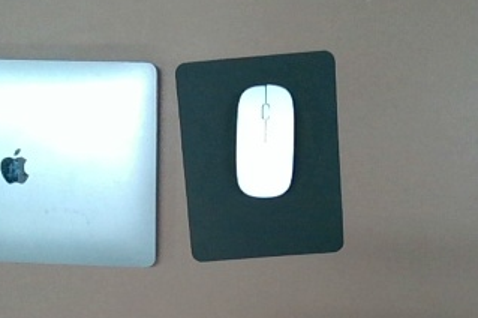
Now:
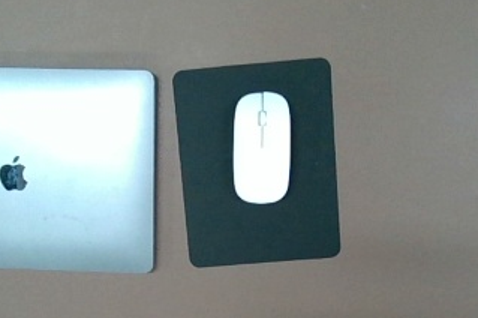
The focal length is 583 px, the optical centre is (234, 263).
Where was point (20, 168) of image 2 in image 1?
[21, 161]
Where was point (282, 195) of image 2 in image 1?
[285, 189]
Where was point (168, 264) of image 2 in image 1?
[170, 258]
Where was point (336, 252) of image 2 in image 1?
[339, 247]
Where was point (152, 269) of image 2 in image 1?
[154, 263]
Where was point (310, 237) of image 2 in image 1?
[313, 231]
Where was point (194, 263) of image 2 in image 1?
[196, 257]
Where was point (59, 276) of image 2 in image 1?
[60, 270]
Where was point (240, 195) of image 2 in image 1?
[243, 189]
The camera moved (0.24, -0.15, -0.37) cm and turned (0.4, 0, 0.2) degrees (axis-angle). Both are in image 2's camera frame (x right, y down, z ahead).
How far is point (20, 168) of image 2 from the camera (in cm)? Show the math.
Match in image 1: (21, 161)
Lens distortion: small
With the camera's turn undone = (21, 161) rotated by (-0.4, 0, -0.2) degrees = (21, 166)
Shift in y = 166 − 168 = -2 px, too small to triangulate
Estimated depth ≈ 61.9 cm
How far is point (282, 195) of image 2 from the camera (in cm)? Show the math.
Match in image 1: (285, 189)
Lens distortion: small
With the camera's turn undone = (285, 189) rotated by (-0.4, 0, -0.2) degrees = (285, 193)
Shift in x = 285 − 282 = 3 px, too small to triangulate
Estimated depth ≈ 61.4 cm
